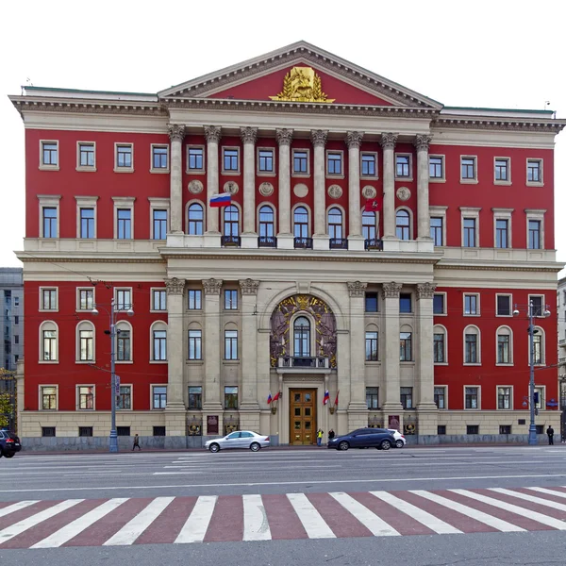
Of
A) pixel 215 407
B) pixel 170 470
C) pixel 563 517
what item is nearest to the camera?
pixel 563 517

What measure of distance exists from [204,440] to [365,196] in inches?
903

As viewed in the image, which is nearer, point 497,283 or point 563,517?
point 563,517

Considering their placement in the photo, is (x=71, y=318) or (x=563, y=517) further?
(x=71, y=318)

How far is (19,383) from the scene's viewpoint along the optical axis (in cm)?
6056

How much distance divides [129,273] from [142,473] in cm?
3053

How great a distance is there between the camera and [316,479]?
1008 inches

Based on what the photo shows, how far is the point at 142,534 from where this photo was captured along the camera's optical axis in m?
15.6

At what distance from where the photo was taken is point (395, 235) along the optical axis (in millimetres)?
60250

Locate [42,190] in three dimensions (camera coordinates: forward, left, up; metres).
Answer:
(58.31, 18.60, 7.20)

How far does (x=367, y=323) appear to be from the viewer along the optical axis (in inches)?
2350

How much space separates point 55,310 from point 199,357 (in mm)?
11621

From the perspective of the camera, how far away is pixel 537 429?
201ft

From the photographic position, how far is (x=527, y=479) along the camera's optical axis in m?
25.1

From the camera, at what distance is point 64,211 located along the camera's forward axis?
5838 centimetres

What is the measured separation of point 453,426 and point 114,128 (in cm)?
3572

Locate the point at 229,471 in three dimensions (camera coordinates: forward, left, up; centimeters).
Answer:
(3020, 214, -755)

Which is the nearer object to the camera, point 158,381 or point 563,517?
point 563,517

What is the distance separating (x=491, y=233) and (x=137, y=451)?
33053 millimetres

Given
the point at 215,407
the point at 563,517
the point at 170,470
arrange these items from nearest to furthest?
the point at 563,517 → the point at 170,470 → the point at 215,407

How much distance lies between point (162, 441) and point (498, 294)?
29.4 metres

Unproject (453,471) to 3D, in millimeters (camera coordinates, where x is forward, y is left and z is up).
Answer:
(28359, -6416, -7091)

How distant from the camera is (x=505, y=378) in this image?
61250 mm
